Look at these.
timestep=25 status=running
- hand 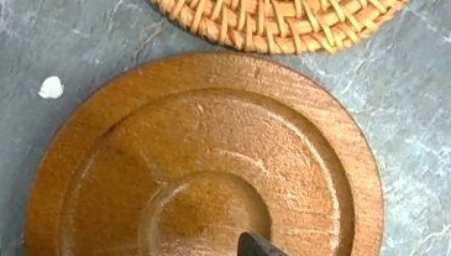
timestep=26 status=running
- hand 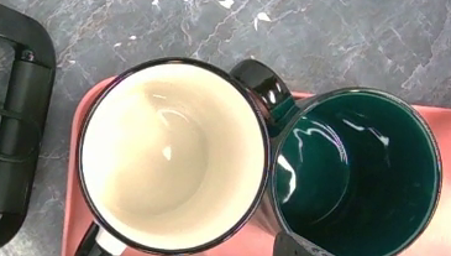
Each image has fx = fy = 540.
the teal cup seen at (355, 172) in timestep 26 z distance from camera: 35.3 centimeters
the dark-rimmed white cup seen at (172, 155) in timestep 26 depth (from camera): 32.8 centimeters
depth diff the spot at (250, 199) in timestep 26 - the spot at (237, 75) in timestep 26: -3.8 centimeters
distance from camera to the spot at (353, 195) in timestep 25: 17.0 centimeters
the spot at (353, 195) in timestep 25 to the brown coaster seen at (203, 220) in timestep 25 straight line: 4.6 centimeters
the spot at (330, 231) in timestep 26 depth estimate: 33.1 centimeters
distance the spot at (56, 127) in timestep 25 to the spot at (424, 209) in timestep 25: 12.3 centimeters
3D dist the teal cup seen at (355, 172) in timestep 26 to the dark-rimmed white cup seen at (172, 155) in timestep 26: 11.5 centimeters
